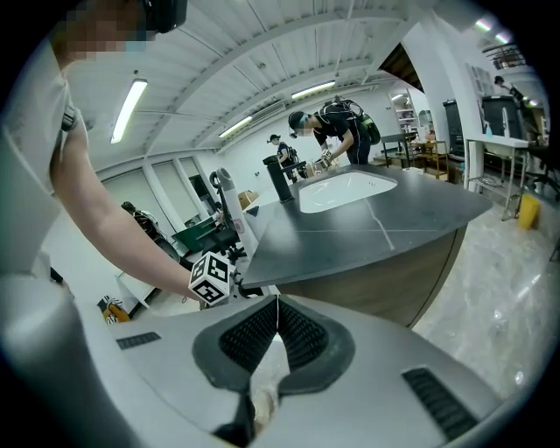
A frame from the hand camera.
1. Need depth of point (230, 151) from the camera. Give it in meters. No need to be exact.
4.24 m.
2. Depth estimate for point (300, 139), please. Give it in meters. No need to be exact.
3.77 m.
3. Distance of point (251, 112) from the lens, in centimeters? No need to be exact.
304 cm.
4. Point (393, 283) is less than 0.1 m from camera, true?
No.
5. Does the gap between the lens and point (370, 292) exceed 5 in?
Yes.
